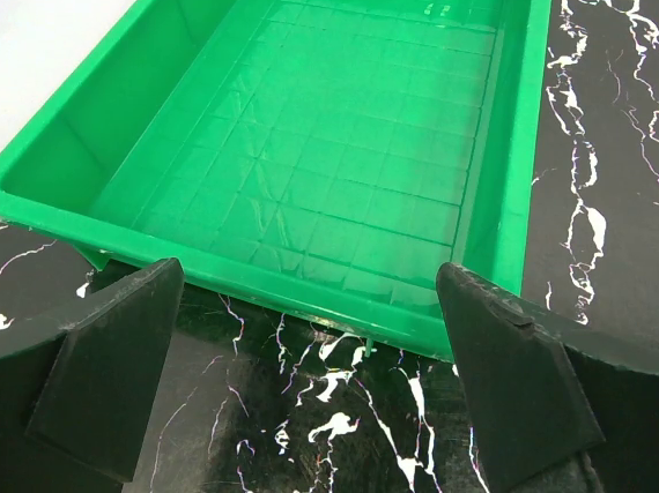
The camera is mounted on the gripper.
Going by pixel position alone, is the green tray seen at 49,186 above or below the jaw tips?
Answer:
above
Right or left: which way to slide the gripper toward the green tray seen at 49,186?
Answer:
left
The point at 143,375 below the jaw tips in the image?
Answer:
yes
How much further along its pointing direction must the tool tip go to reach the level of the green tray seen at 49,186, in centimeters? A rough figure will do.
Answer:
9
